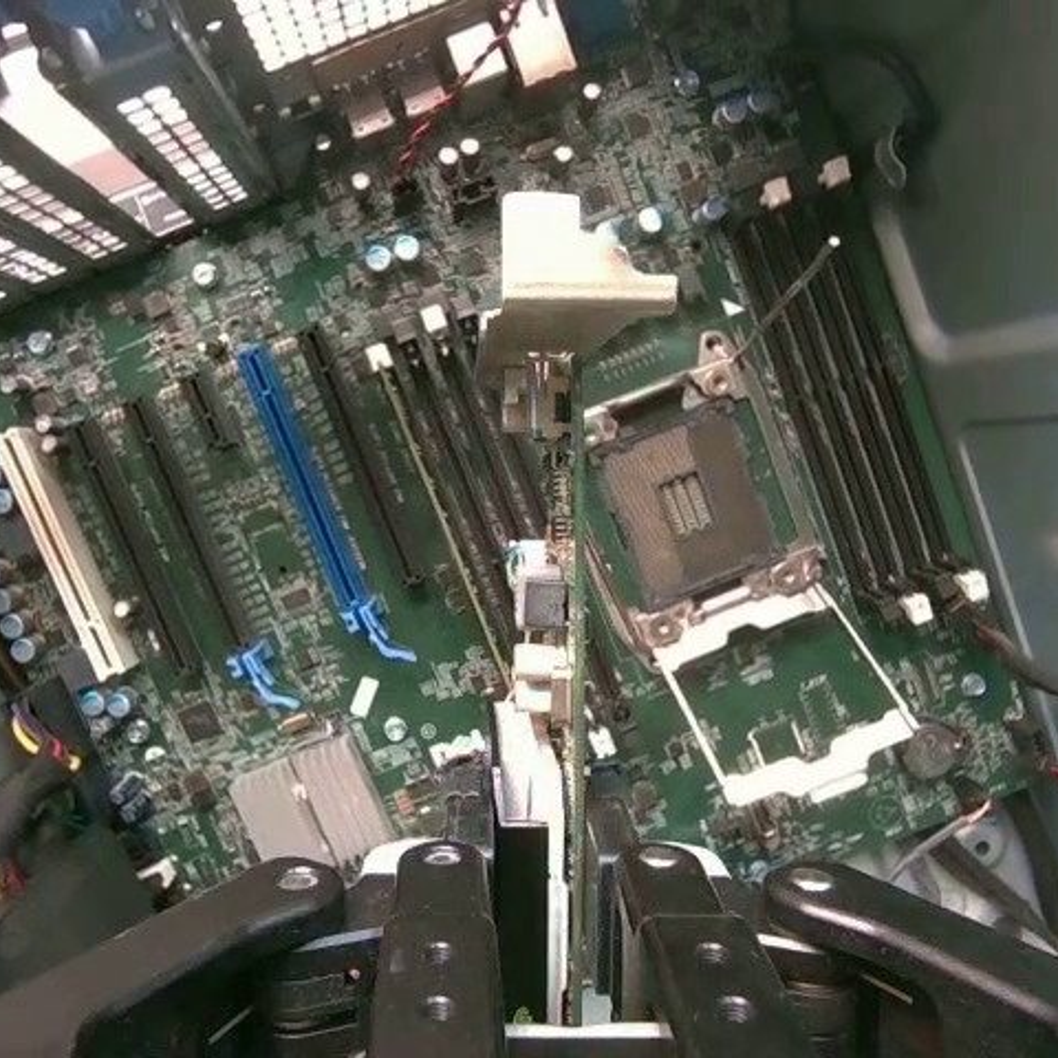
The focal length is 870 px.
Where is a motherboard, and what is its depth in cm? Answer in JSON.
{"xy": [267, 468], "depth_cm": 29.1}
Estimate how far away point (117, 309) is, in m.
0.284
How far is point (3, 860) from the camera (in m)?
0.231
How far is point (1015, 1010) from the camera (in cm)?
8.0
